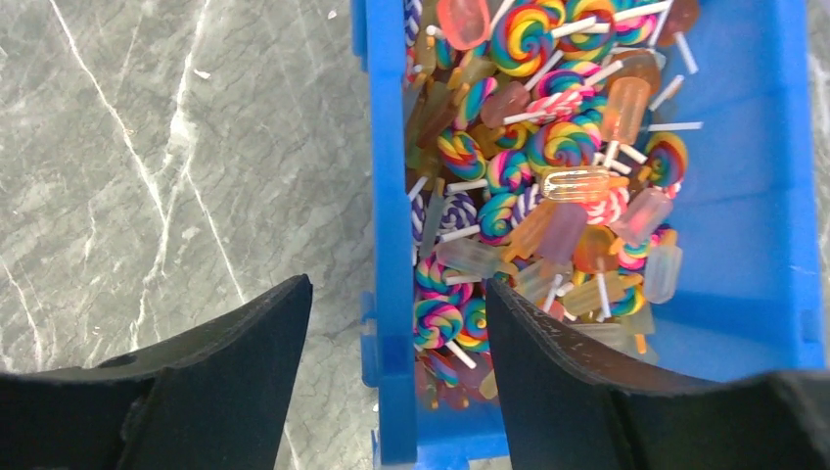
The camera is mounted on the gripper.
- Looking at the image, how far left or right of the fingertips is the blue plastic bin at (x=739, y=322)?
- right: 13.2 cm
